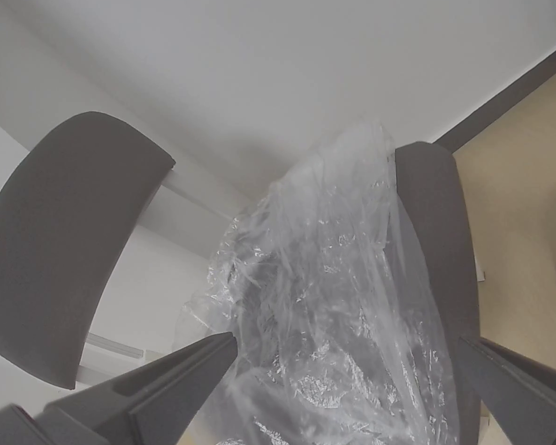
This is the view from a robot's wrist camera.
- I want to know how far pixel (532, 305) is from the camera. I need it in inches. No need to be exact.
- 12 inches.
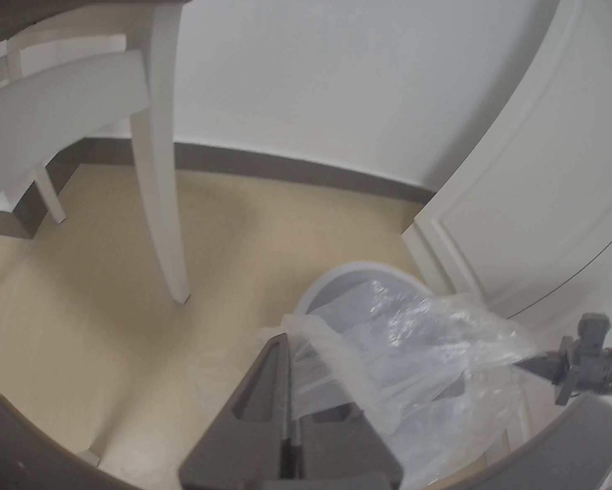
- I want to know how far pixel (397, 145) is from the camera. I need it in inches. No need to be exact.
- 26 inches.
